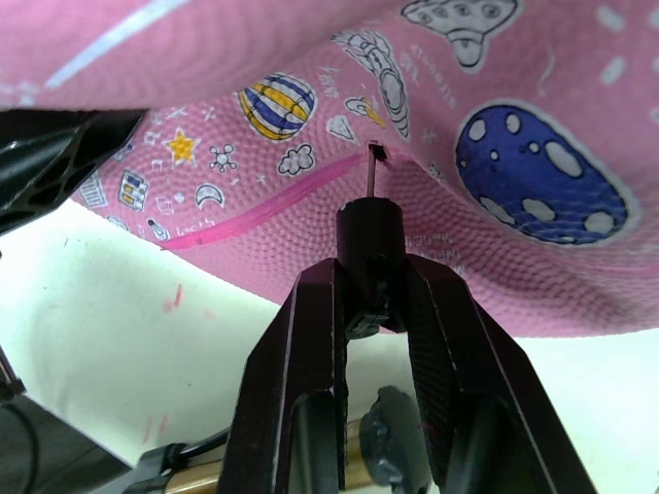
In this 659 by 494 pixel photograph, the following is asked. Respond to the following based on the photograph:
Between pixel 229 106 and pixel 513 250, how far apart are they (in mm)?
85

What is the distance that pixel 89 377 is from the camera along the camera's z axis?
28.9cm

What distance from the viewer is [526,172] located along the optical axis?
0.064 m

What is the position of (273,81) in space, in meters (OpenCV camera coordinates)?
(-0.014, -0.041, 0.103)

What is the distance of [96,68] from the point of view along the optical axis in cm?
6.2

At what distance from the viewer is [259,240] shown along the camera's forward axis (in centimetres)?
12.7

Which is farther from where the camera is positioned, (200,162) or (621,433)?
(621,433)

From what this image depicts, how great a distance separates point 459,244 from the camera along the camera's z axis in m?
0.111

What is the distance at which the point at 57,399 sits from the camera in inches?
11.74

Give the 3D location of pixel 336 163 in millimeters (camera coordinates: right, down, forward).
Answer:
(2, -23, 116)

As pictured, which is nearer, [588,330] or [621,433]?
[588,330]

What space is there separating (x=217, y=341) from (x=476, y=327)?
0.202 m

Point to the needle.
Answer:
(371, 175)

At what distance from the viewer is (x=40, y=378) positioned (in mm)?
306

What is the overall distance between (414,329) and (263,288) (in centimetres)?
6.3

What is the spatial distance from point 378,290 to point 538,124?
46 mm

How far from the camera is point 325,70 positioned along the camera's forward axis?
9.3 centimetres

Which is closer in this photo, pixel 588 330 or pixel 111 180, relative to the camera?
pixel 588 330
